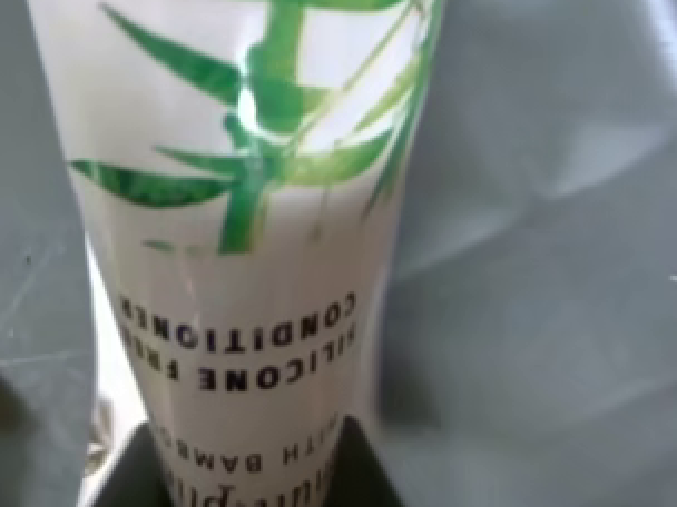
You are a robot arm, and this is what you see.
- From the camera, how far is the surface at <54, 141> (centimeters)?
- about 10.4cm
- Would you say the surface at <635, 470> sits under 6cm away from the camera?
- no
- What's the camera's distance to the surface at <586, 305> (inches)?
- about 4.9in
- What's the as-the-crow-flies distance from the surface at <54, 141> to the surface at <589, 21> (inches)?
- about 3.1in
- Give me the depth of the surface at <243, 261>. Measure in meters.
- about 0.060m
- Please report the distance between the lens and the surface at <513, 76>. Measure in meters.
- about 0.108m
